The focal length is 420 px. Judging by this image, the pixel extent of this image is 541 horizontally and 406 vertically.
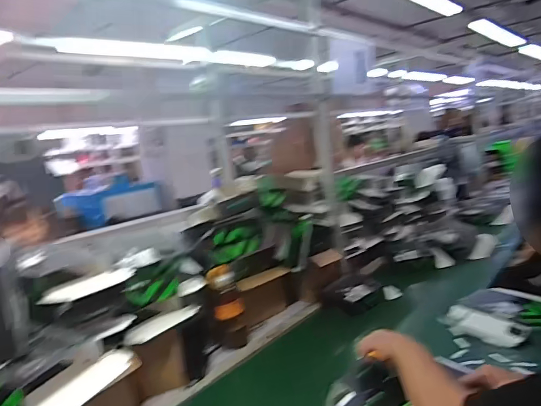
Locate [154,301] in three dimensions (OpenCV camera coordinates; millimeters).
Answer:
(-298, 257, 1119)

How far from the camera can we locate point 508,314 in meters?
1.170

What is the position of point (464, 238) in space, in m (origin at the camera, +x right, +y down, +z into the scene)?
(0.874, 0.160, 1.838)

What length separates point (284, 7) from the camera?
1.601 metres

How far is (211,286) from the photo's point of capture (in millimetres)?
1205

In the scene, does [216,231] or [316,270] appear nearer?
[216,231]

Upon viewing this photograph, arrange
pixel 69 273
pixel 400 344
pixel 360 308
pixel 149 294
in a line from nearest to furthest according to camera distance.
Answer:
pixel 400 344
pixel 69 273
pixel 149 294
pixel 360 308

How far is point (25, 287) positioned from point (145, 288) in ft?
0.954

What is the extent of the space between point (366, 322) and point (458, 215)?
154.1cm

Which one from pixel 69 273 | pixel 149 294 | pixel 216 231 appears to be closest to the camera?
pixel 69 273

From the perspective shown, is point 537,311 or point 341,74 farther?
point 341,74

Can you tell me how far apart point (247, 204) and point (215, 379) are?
56.9cm

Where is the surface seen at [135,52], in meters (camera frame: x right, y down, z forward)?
(-0.646, -0.722, 2.078)

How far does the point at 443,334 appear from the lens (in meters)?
1.202

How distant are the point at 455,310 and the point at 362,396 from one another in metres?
0.595

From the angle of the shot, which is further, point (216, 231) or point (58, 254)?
point (216, 231)

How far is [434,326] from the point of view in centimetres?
124.7

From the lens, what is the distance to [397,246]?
183.7 centimetres

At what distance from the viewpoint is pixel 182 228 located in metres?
1.447

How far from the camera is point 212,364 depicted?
119.1 cm

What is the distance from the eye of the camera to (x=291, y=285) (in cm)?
160.7

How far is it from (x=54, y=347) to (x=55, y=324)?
52 mm

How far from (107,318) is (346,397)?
22.13 inches
